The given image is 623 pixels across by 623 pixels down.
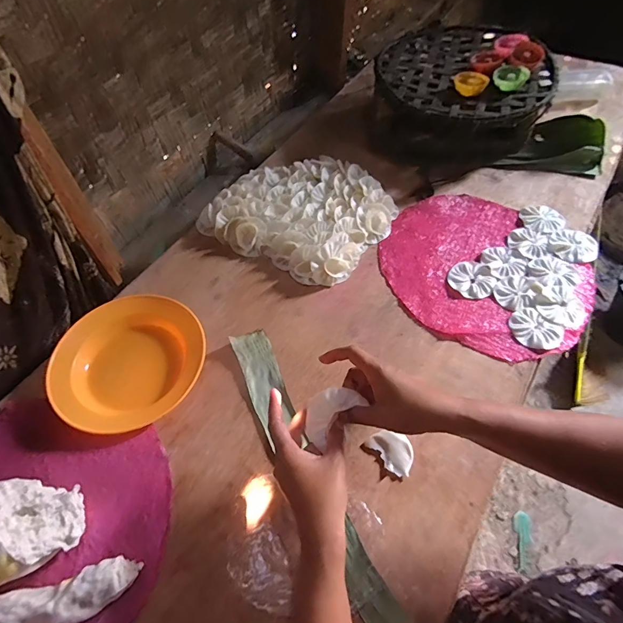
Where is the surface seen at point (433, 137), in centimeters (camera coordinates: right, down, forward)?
(25.0, -35.7, 81.1)

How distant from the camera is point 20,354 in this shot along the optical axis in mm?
595

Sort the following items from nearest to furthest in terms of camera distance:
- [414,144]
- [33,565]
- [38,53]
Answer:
[33,565], [38,53], [414,144]

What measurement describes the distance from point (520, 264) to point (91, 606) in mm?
773

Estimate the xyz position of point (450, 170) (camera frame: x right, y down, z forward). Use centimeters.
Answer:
(30.8, -31.2, 87.7)

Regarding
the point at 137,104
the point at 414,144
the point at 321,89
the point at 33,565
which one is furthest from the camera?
the point at 321,89

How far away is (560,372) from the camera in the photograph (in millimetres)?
1601

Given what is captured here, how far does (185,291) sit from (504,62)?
0.781 meters

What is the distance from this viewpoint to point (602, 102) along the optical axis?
3.079 feet

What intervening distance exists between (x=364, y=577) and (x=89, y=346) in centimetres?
49.1

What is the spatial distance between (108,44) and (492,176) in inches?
29.63

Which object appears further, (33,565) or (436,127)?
(436,127)

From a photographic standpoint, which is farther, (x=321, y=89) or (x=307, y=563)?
(x=321, y=89)

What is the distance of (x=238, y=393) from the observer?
56.7 cm

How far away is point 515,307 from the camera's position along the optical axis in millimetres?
637

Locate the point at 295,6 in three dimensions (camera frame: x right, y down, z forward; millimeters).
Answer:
(-41, -774, 1007)

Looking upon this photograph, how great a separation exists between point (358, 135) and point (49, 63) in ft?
1.989

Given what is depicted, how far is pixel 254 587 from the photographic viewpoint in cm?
42.8

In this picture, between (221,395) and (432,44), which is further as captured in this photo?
(432,44)

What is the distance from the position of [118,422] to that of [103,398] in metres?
0.046

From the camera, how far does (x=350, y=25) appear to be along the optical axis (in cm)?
126.7

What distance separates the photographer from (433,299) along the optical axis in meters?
0.652

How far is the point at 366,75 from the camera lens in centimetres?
104.1
